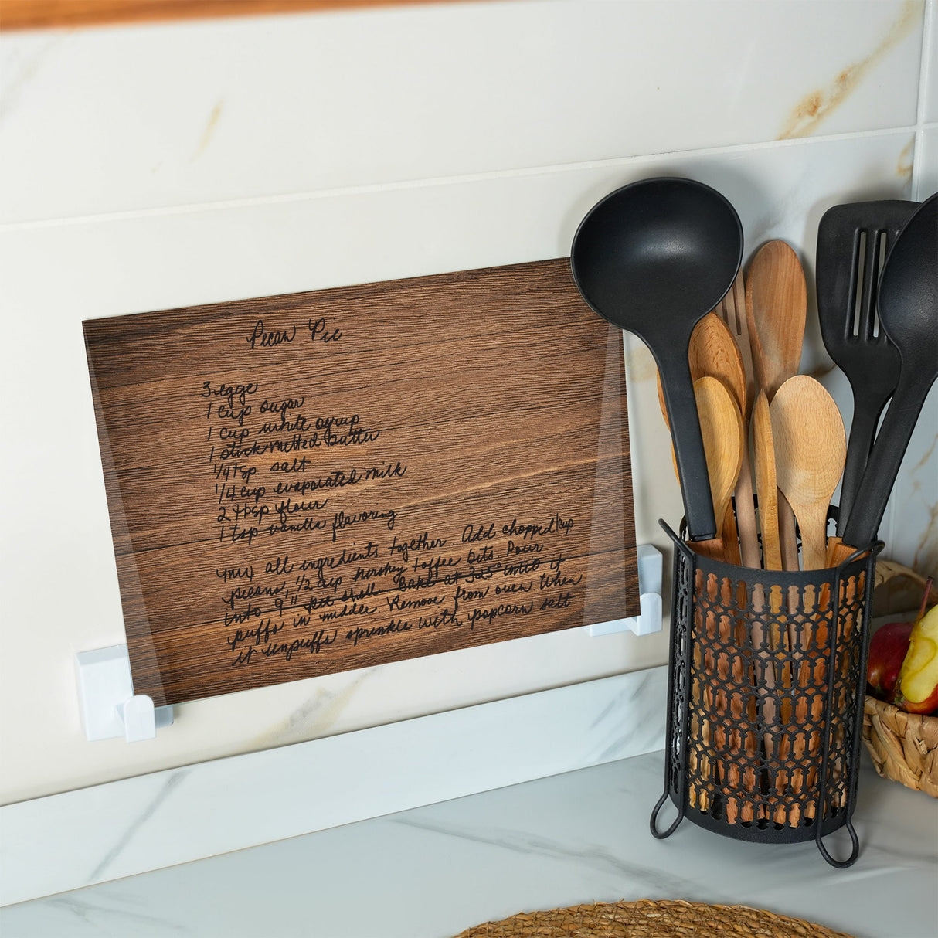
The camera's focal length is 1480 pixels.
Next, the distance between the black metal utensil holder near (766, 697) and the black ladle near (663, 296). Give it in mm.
221 millimeters
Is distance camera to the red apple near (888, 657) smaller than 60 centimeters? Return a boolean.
false
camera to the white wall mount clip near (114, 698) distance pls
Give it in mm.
798 millimeters
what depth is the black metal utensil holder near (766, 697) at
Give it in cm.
79 centimeters
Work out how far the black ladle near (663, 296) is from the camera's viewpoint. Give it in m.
0.80 meters
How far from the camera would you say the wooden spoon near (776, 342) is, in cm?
84 centimeters
